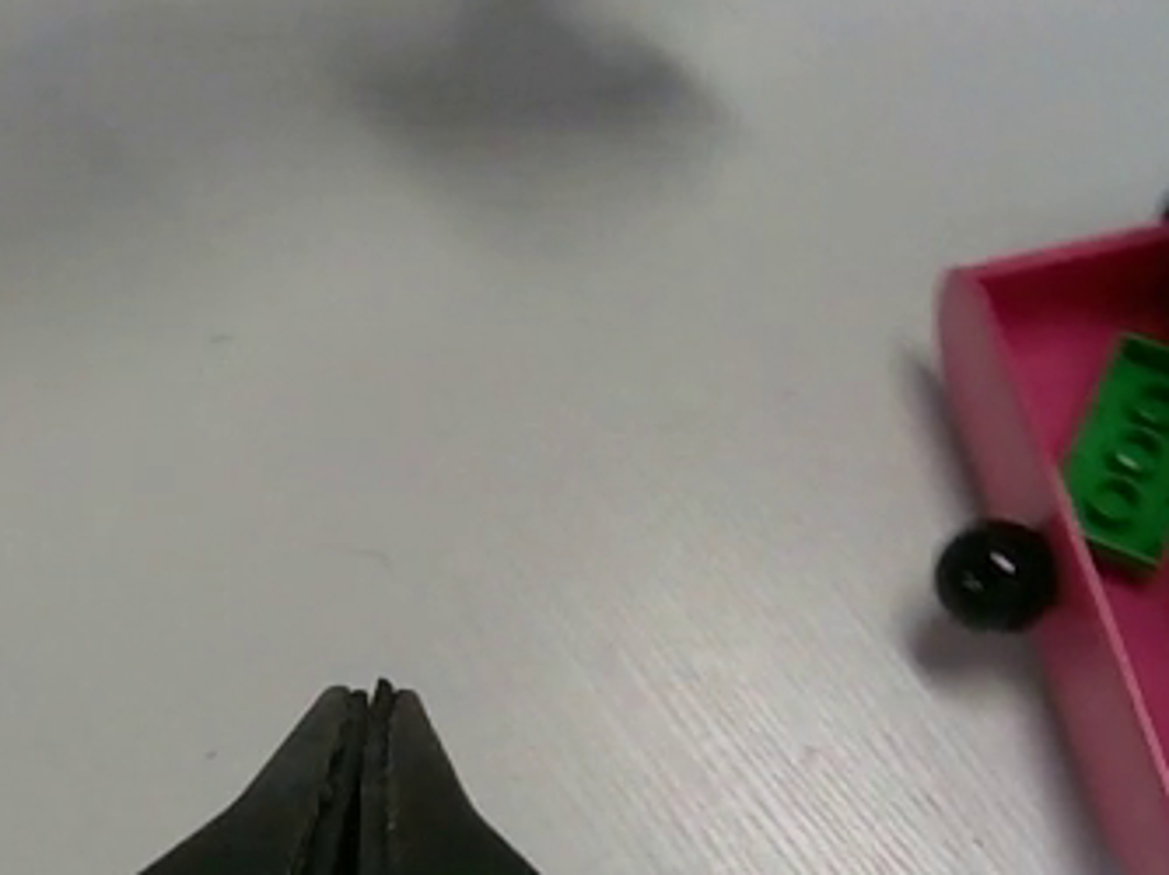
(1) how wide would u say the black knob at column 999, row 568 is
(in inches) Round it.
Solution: Approximately 1 inch
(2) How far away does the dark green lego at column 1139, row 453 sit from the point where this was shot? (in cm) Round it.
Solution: Approximately 37 centimeters
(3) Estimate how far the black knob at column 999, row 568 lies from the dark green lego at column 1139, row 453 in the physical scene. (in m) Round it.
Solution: Approximately 0.07 meters
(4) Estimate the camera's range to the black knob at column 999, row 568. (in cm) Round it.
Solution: Approximately 35 centimeters
